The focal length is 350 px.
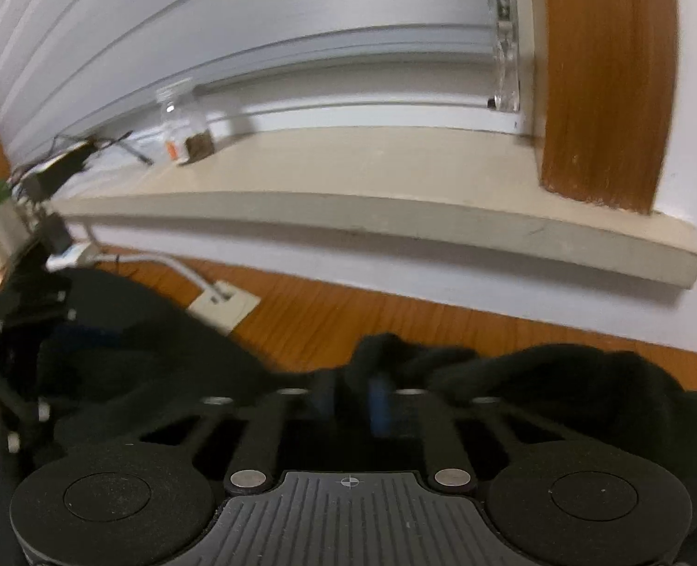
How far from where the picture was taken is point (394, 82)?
0.866 ft

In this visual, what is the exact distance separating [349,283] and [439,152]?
0.136 m

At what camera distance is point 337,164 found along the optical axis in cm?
23.3

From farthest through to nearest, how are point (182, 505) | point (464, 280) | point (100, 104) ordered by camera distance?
point (100, 104) → point (464, 280) → point (182, 505)

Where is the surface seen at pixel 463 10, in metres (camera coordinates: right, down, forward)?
(0.081, -0.197, 0.182)

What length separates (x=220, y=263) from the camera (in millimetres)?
366

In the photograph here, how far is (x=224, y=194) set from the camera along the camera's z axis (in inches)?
9.36

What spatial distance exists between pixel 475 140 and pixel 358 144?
0.093m

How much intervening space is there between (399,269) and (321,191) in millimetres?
100

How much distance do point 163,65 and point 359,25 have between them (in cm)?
24.3

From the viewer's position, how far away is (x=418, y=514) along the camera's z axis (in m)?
0.045

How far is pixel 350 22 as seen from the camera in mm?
220

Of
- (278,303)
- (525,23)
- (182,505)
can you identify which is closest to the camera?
(182,505)

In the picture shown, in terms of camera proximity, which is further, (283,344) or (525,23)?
(283,344)

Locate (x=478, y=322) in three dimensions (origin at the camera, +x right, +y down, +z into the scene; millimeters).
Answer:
(101, 30, 256)

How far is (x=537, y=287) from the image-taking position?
226 mm

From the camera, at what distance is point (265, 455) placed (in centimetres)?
6.4

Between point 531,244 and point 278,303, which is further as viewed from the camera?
point 278,303

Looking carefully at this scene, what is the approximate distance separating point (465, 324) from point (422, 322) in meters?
0.033

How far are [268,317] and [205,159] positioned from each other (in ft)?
0.553

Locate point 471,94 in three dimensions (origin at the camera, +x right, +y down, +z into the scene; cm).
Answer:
(10.1, -15.8, 24.6)

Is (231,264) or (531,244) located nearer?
(531,244)

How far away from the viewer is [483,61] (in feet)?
0.669
